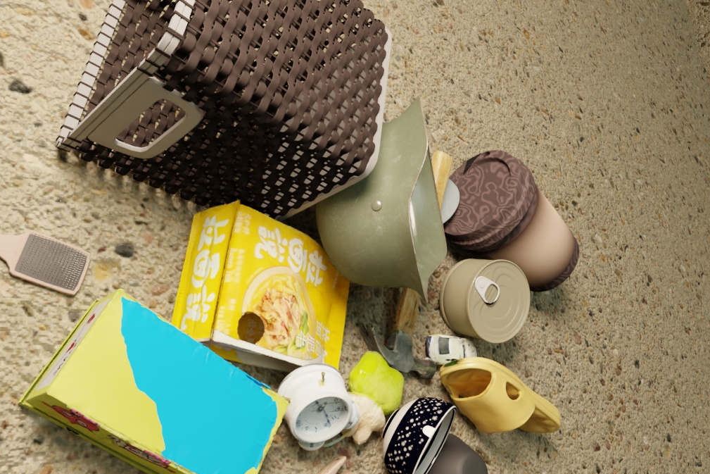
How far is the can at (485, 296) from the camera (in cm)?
100.9
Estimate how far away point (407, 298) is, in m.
0.921
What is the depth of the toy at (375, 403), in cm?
83.6
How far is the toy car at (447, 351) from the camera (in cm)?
98.6
